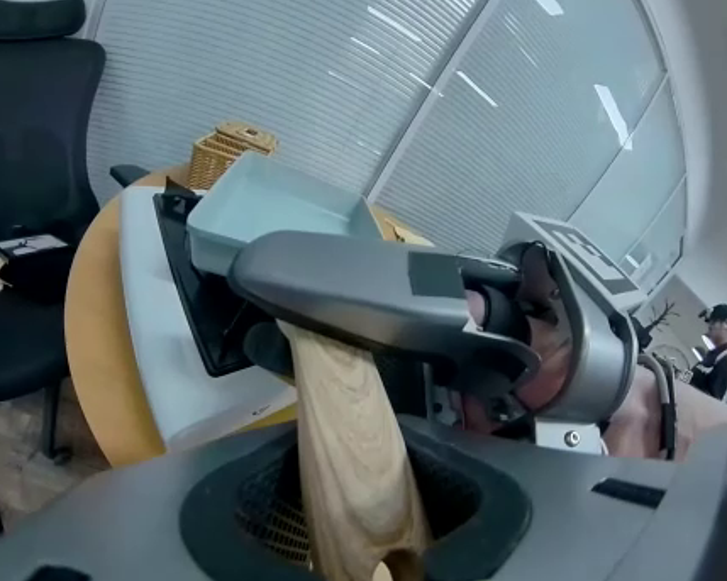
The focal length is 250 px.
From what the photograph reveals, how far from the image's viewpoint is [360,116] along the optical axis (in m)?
0.730

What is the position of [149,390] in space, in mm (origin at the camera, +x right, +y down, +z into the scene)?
(-118, 56, 110)

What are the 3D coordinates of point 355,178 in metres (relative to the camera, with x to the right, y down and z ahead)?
(-0.027, -0.403, 0.876)

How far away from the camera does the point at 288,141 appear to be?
0.732 metres

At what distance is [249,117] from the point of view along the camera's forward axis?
2.131ft

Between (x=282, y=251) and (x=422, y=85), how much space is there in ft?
3.046

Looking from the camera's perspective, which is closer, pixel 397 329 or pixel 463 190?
pixel 397 329

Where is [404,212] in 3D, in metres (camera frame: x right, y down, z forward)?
(0.163, -0.310, 0.991)

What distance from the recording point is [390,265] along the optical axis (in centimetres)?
8.0

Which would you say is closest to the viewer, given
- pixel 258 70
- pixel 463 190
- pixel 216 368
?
pixel 216 368

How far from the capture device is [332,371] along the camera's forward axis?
0.294 ft

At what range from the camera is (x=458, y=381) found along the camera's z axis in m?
0.095

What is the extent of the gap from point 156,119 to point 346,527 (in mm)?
996

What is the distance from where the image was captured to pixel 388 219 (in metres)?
0.864

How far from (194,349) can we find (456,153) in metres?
1.024

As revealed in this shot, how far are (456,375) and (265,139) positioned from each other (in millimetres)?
627

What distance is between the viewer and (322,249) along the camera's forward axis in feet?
0.268

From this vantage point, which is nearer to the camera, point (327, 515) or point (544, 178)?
point (327, 515)

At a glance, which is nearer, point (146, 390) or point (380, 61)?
point (146, 390)

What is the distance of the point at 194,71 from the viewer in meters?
0.506

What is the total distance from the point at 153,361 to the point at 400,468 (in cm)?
14.0

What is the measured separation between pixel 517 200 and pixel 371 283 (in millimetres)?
1289

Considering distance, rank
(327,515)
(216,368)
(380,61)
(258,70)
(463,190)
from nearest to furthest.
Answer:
(327,515) → (216,368) → (258,70) → (380,61) → (463,190)
